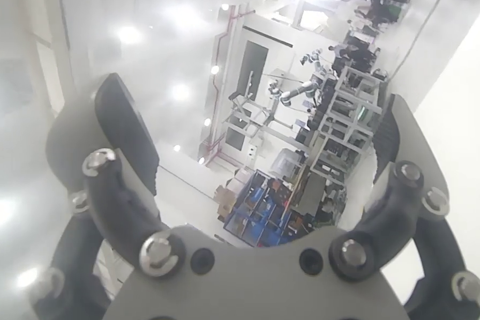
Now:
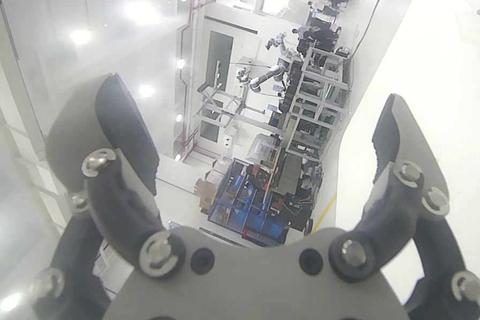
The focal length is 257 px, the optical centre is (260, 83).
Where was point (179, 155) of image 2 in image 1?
[203, 158]
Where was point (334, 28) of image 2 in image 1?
[372, 49]
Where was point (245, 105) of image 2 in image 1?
[273, 118]
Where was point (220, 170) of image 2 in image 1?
[241, 180]
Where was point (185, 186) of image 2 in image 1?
[205, 190]
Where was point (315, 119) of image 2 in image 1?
[344, 141]
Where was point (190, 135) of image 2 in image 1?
[216, 140]
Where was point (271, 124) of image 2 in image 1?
[297, 139]
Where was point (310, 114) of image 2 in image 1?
[340, 135]
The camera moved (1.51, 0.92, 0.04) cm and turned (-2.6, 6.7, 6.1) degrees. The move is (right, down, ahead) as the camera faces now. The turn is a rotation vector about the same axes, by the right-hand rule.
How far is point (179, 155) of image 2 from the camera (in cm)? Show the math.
In image 1: (203, 158)
Lens distortion: small
With the camera's turn undone = (203, 158) rotated by (2.6, -6.7, -6.1) degrees = (179, 155)
Parallax in x = 179 − 179 = 0 px, too small to triangulate
Depth ≈ 678.3 cm
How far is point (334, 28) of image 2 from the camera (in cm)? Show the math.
In image 1: (372, 49)
Lens distortion: small
With the camera's turn undone = (372, 49) rotated by (2.6, -6.7, -6.1) degrees = (334, 29)
Parallax in y = 29 − 28 = 1 px, too small to triangulate
Depth ≈ 602.2 cm
